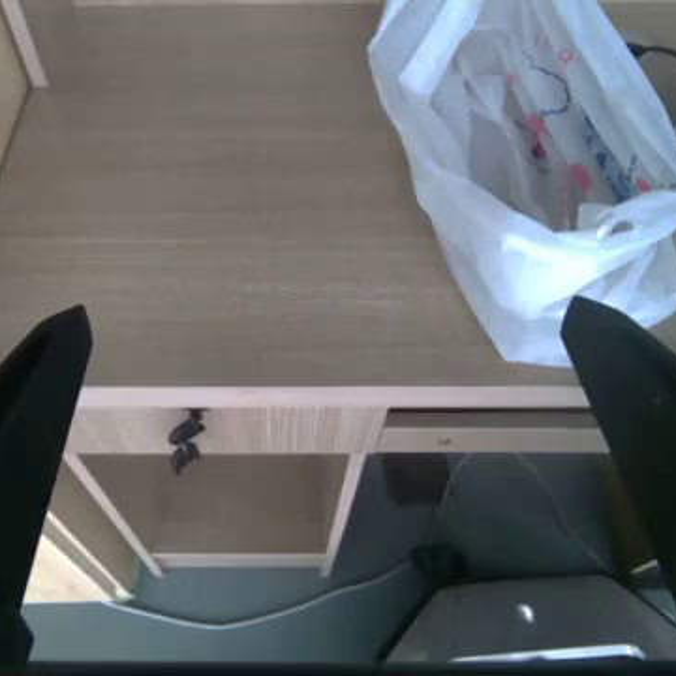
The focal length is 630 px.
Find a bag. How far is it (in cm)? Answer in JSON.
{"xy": [556, 188], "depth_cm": 48.3}
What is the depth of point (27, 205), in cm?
49.3
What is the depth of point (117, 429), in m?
0.481
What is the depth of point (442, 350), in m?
0.419
